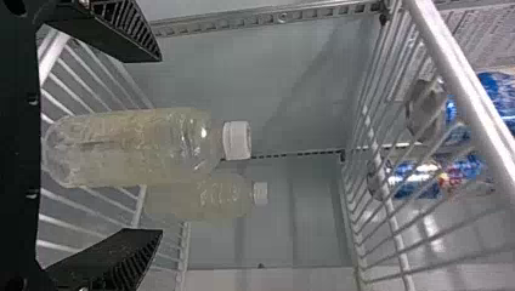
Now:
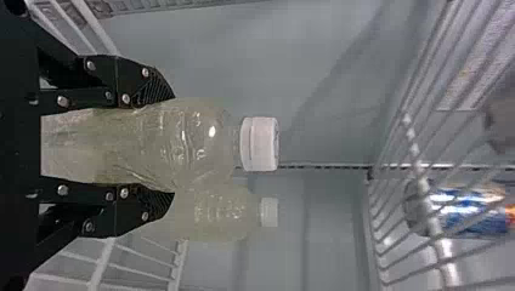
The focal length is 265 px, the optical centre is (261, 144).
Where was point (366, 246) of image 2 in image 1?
[343, 217]
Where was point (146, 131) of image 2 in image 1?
[175, 141]
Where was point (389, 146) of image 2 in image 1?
[354, 132]
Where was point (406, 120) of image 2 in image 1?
[364, 111]
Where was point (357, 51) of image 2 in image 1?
[321, 62]
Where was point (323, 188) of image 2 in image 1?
[305, 171]
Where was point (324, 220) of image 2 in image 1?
[307, 198]
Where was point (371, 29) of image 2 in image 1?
[329, 46]
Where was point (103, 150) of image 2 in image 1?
[145, 156]
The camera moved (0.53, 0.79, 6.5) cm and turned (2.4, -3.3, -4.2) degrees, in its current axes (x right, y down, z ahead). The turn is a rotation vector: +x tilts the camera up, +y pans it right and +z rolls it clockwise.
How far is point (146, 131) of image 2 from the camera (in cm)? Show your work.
In image 1: (175, 141)
Lens distortion: small
Corrected for the turn = (175, 141) rotated by (-2.4, 3.3, 4.2) degrees = (192, 146)
Shift in x = 192 - 146 = 46 px
Pixels from centre = 192 - 261 = -69 px
Depth = (focal length * move right - pixels from centre * move ahead) / shift = (265 * 0.53 - (-69) * 6.5) / 46 = (140.45 - (-448.5)) / 46 = 588.95 / 46 = 12.8 cm
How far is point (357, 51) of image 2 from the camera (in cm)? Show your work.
In image 1: (321, 62)
Lens distortion: small
Corrected for the turn = (321, 62) rotated by (-2.4, 3.3, 4.2) degrees = (342, 78)
Shift in y = 78 - 51 = 27 px
Pixels from centre = 78 - 144 = -66 px
Depth = (focal length * move down - pixels from centre * move ahead) / shift = (265 * 0.79 - (-66) * 6.5) / 27 = (209.35 - (-429)) / 27 = 638.35 / 27 = 23.6 cm
